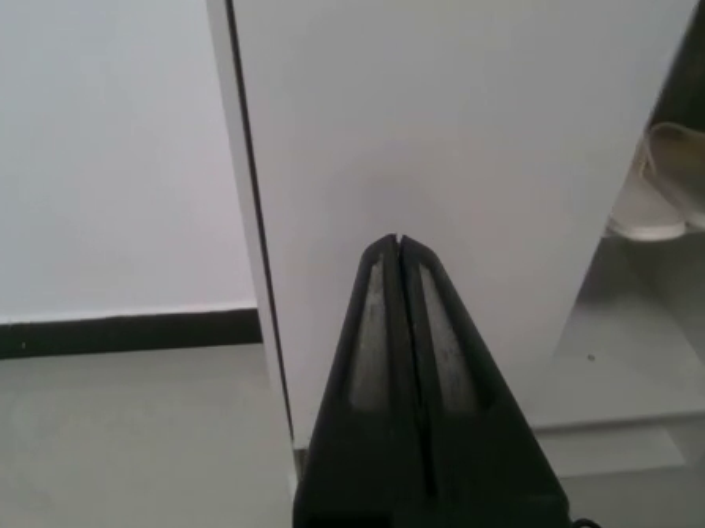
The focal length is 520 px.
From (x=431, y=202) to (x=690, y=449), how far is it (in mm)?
580

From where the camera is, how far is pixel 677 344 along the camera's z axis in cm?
65.2

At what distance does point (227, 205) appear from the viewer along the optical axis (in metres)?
0.655

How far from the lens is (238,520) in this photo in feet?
2.064

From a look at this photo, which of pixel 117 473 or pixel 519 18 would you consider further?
pixel 117 473

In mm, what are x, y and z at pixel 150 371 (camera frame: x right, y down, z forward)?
(-305, 162, 780)

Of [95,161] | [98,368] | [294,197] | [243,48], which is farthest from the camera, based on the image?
[98,368]

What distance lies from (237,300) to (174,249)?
0.121 m

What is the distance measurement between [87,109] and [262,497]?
1.646 feet

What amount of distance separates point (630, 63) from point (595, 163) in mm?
63

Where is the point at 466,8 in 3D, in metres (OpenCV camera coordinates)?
(0.057, -0.128, 0.261)

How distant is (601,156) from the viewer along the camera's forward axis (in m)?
0.330

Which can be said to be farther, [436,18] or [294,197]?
[294,197]

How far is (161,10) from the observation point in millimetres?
510

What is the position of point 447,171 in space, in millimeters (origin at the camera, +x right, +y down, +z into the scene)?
(58, -57, 321)

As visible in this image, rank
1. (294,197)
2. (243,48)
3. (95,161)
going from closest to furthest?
(243,48) → (294,197) → (95,161)

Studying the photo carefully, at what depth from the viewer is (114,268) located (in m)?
0.710

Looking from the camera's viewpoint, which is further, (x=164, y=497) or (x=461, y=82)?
(x=164, y=497)

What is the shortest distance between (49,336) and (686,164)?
0.854 metres

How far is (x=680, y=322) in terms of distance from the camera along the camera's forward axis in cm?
66.7

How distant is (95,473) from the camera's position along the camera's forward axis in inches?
26.45

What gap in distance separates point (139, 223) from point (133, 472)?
0.326m

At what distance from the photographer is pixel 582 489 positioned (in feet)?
2.182
